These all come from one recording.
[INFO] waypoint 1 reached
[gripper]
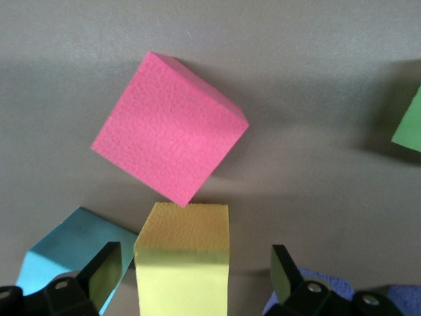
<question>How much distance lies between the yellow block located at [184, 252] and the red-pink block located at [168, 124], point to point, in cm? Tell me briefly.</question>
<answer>Around 7.8 centimetres, point to point.</answer>
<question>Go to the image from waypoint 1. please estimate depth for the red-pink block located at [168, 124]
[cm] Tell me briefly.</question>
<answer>Maybe 12.8 centimetres.</answer>
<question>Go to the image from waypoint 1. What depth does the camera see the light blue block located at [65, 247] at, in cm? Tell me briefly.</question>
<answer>17.9 centimetres, roughly.</answer>
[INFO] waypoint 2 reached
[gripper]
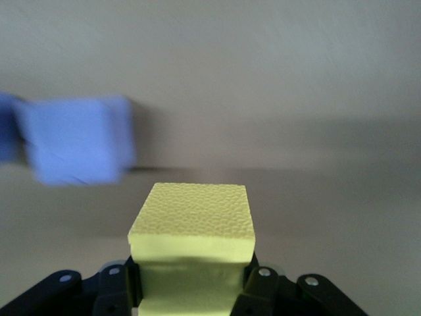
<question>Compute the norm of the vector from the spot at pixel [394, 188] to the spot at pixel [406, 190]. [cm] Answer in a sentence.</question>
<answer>That's roughly 1.5 centimetres.</answer>
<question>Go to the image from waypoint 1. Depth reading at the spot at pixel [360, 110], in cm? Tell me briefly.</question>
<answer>18.0 centimetres from the camera.</answer>
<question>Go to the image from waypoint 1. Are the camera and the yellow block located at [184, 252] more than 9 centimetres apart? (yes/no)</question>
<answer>Yes</answer>
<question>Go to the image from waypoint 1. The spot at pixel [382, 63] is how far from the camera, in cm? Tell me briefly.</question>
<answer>Estimated at 17.0 centimetres.</answer>
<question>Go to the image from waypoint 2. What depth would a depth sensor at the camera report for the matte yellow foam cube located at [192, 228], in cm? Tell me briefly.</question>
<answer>Close to 12.7 centimetres.</answer>
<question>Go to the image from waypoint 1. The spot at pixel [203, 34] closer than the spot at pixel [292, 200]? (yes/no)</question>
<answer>Yes</answer>
